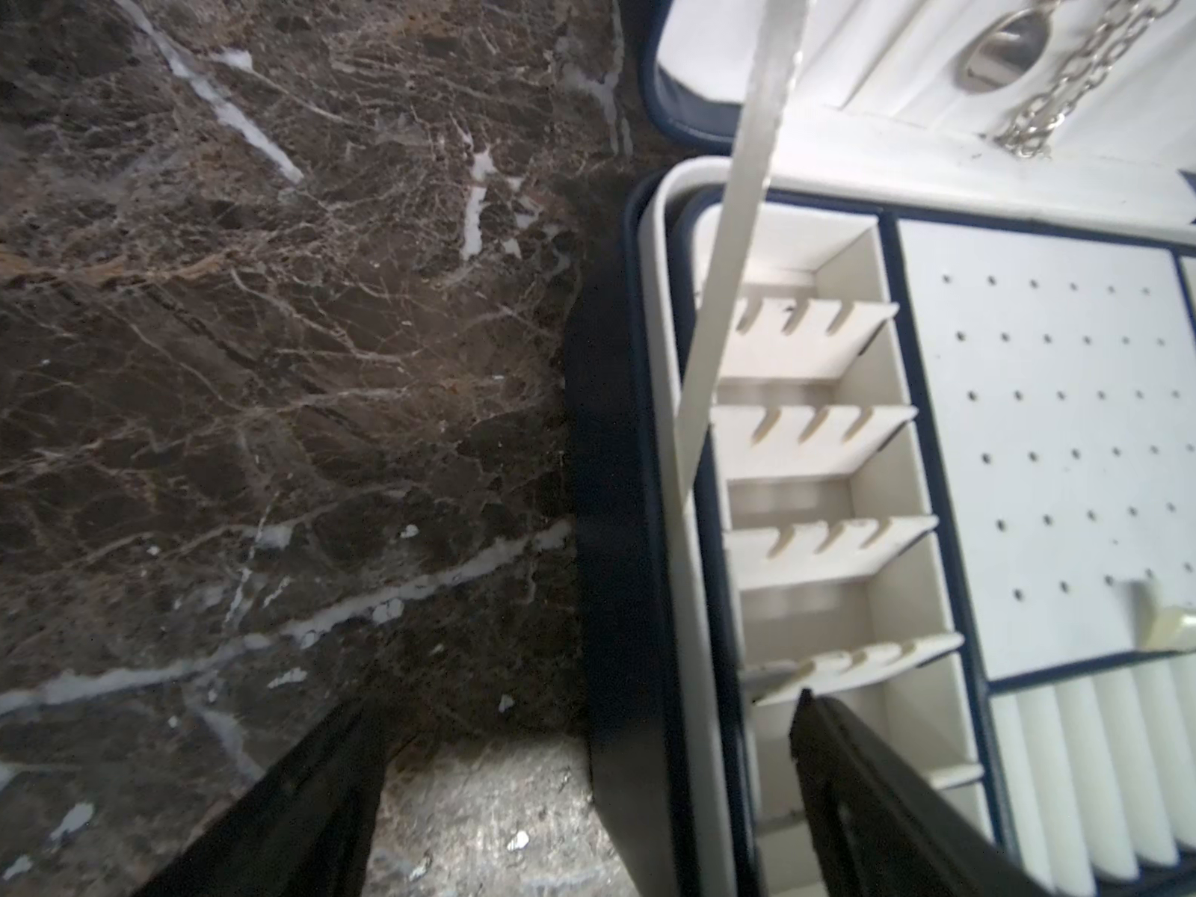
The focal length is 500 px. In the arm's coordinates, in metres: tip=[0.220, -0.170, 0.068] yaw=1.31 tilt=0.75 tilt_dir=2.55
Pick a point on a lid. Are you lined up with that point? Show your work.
Lid: at (1151, 128)
Spot straight below the gripper: (534, 663)
Error right in the image ~ 0.167 m
Error up in the image ~ 0.143 m
Image right, in the arm's axes = (cos(yaw), sin(yaw)) = (cos(1.31), sin(1.31)) = (0.258, 0.966)
Image up, in the arm's axes = (-sin(yaw), cos(yaw)) = (-0.966, 0.258)
Move = error right * image right + error up * image up = 0.167 * (0.258, 0.966) + 0.143 * (-0.966, 0.258) = (-0.095, 0.198) m
New position = tip + move = (0.220, -0.170) + (-0.095, 0.198) = (0.125, 0.028) m
Distance to move = sqrt((-0.095)**2 + 0.198**2) = 0.220 m
Lined up (within 0.02 m)? 0.220 >= 0.02, so no
